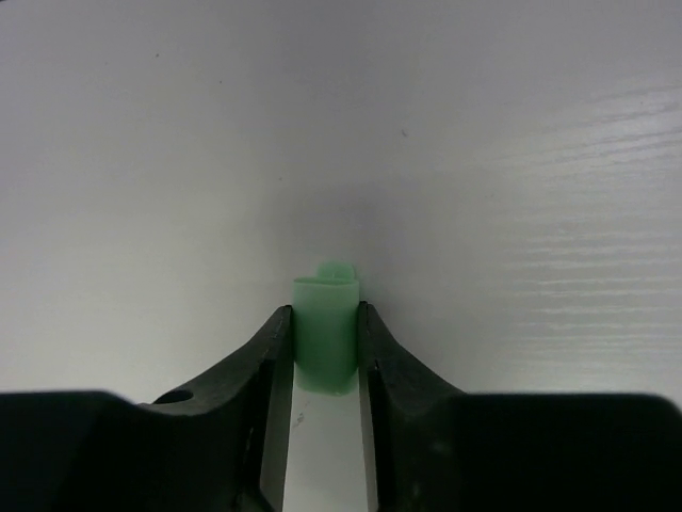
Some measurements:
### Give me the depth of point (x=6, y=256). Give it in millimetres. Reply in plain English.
Relative to the camera, point (x=6, y=256) sits at a depth of 203 mm.

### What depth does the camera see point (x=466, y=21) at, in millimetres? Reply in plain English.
The camera is separated from point (x=466, y=21) by 130 mm.

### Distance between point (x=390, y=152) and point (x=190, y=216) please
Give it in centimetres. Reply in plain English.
In the real scene, point (x=390, y=152) and point (x=190, y=216) are separated by 8.4 cm, point to point.

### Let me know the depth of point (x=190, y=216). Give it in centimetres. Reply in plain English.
From the viewpoint of this photo, point (x=190, y=216) is 16.9 cm away.

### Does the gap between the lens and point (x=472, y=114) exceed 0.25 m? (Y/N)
N.

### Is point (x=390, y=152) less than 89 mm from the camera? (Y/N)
N.

